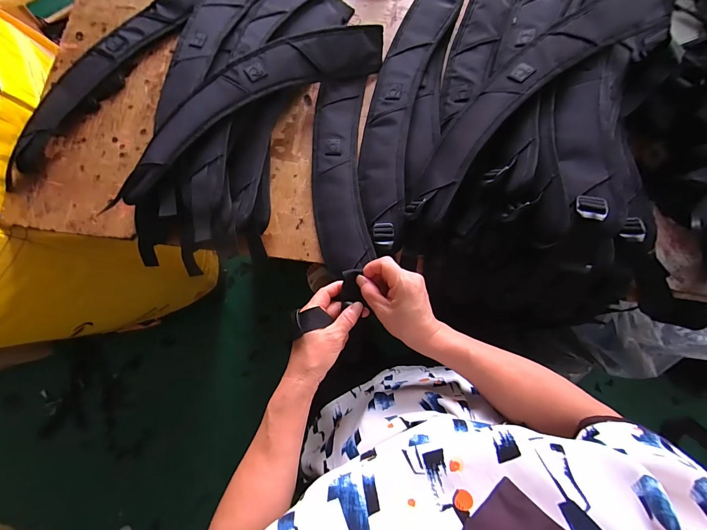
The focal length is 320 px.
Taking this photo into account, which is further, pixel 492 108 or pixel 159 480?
pixel 159 480

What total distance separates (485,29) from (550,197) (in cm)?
29.4

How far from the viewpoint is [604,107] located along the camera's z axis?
409 millimetres

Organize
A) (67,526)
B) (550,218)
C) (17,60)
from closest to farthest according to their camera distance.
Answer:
(550,218) → (17,60) → (67,526)

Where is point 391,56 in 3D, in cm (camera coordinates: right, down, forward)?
(6.1, -33.7, 52.1)

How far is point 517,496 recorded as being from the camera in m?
0.209

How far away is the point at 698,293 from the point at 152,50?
0.896m

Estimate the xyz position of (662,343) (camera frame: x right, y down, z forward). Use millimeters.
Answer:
(556, 141, 582)

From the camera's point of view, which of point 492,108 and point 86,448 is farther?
point 86,448

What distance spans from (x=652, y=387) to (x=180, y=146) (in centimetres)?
140.6

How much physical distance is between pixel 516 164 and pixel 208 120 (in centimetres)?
42.1

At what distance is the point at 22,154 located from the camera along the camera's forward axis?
509mm

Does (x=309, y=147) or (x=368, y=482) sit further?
(x=309, y=147)

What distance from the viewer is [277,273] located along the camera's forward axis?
3.769 feet

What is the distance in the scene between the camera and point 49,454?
1.043 meters

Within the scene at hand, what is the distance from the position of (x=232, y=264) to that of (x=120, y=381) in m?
0.535

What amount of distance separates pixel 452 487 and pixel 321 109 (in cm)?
49.7

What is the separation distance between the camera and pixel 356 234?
0.453 m

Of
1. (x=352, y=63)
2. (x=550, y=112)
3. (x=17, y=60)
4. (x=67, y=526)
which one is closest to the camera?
(x=550, y=112)

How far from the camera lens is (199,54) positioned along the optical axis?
0.506 metres

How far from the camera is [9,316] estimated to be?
22.97 inches

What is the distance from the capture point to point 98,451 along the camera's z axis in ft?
3.472

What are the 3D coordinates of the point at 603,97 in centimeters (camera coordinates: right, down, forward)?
(31.8, -21.3, 41.2)
